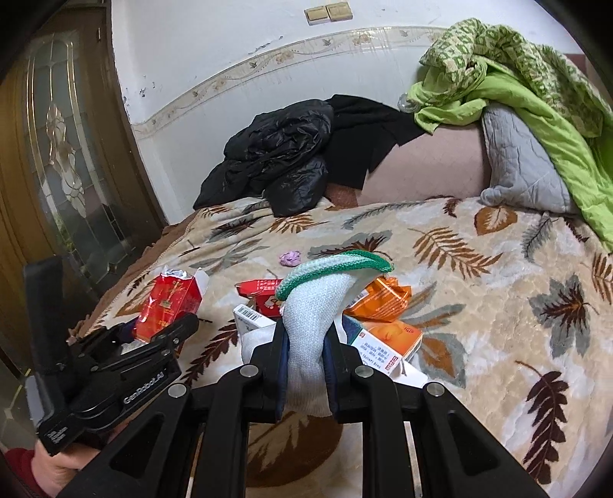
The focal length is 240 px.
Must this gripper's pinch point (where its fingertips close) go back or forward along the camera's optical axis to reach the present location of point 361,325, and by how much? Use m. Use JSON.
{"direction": "forward", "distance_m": 0.094}

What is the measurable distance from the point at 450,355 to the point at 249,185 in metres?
0.629

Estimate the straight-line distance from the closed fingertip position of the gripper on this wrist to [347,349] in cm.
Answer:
4.0

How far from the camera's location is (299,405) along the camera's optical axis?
100mm

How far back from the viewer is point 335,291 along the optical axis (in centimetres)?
11.4

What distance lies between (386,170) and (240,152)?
436mm

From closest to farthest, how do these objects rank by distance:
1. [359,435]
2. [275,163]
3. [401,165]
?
[359,435]
[401,165]
[275,163]

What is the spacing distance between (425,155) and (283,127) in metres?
0.391

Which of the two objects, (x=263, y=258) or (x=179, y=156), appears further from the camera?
(x=179, y=156)

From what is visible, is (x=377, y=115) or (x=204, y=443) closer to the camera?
(x=204, y=443)

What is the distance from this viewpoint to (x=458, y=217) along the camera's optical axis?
0.402 m

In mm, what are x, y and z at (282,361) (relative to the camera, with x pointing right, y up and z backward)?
(-8, -37, -85)

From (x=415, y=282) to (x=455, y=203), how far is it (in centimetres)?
32.5

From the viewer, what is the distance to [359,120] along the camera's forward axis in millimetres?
564

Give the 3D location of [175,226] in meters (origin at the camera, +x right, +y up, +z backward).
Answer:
(-0.437, 0.133, -0.723)

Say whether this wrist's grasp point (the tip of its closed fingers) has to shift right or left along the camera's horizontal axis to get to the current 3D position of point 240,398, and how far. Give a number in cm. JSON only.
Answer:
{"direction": "left", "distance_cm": 2.0}

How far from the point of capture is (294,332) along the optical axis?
105mm

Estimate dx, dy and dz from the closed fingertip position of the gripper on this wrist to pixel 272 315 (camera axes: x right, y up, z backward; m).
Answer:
(-0.035, -0.021, -0.132)

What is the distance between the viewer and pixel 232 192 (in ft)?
2.194

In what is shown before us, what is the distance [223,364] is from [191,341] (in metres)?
0.072

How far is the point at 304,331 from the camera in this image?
0.341 feet

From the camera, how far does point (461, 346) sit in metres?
0.191

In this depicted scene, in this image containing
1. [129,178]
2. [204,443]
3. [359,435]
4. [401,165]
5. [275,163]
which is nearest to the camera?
[204,443]

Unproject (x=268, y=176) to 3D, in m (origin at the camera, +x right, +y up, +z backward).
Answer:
(-0.090, 0.236, -0.591)

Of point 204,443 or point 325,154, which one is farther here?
point 325,154

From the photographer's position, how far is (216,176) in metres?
0.716

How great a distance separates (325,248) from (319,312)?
32.1cm
